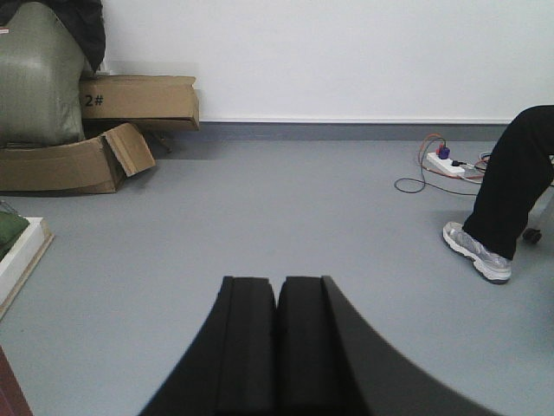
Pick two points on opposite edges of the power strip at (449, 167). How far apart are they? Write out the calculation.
Real size ≈ 21.0 cm
Edges: (428, 153), (462, 176)
Size in pixels = sqrt((462 - 428)^2 + (176 - 153)^2) = 41 px
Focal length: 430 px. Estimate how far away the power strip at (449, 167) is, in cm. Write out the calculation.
Distance from the camera = focal length * real size / size in pixels = 430 * 21.0 / 41 = 220.2 cm
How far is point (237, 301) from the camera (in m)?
0.109
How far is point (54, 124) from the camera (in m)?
1.687
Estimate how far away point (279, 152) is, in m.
2.283
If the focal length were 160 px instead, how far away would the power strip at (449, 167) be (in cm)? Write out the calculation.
Distance from the camera = focal length * real size / size in pixels = 160 * 21.0 / 41 = 82.0 cm
